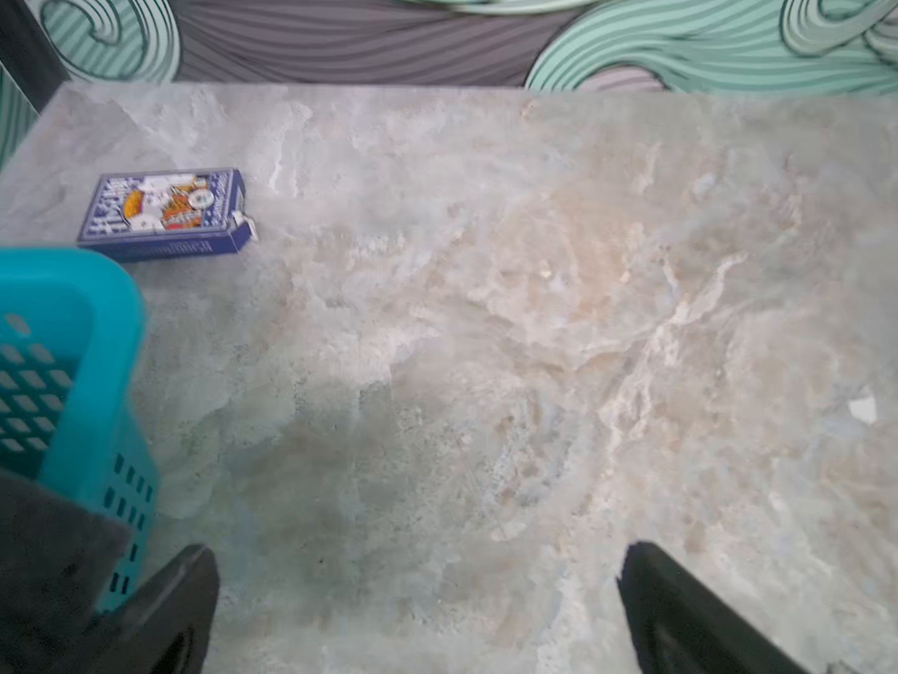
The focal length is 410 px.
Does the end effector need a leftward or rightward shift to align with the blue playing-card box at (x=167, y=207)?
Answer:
left
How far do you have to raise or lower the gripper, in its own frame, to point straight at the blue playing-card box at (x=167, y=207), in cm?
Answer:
up 2.8
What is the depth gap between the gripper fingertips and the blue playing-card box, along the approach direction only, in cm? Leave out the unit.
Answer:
20.4
